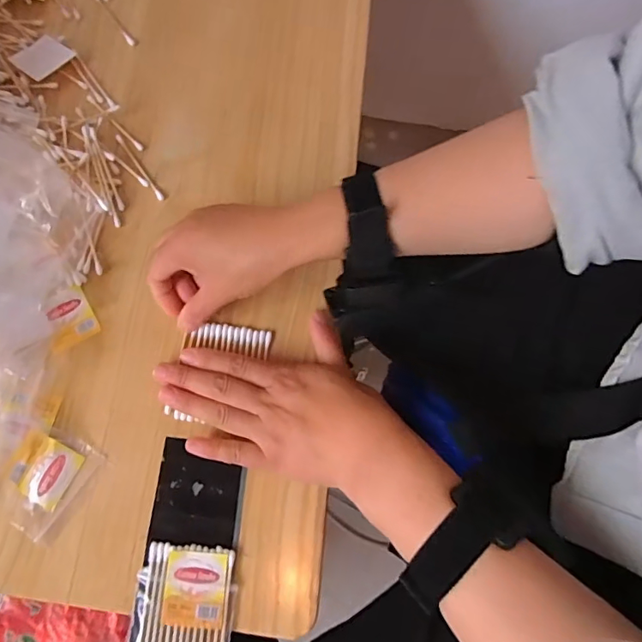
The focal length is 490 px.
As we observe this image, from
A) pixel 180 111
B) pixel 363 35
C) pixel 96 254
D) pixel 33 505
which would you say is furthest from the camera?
pixel 363 35

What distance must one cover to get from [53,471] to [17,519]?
3.6 cm

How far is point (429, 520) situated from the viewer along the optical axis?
277 millimetres

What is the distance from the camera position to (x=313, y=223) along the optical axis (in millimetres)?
288

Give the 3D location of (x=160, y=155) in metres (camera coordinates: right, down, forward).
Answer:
(-0.136, -0.139, 0.381)

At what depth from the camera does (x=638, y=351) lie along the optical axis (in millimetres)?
331

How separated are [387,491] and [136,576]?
0.174 meters

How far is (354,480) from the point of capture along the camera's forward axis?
12.11 inches

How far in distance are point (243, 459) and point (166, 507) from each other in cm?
6.3

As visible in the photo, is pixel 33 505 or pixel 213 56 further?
pixel 213 56

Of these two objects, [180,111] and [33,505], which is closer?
[33,505]

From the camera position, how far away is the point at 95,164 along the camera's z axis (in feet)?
1.180

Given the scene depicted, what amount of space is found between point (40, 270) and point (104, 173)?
92 mm

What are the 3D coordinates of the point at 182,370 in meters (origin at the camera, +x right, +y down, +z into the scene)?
(-0.102, 0.035, 0.341)

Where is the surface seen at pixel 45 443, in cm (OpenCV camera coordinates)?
(-19.3, 8.4, 32.0)

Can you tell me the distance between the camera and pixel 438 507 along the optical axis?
278 mm

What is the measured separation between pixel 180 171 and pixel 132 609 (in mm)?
316

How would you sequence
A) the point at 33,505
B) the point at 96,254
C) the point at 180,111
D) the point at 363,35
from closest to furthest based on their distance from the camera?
the point at 33,505
the point at 96,254
the point at 180,111
the point at 363,35

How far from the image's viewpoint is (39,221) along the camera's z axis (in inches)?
13.14

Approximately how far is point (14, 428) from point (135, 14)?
1.213 feet

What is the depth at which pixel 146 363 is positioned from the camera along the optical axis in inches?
13.68

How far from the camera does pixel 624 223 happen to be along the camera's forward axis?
26.1cm
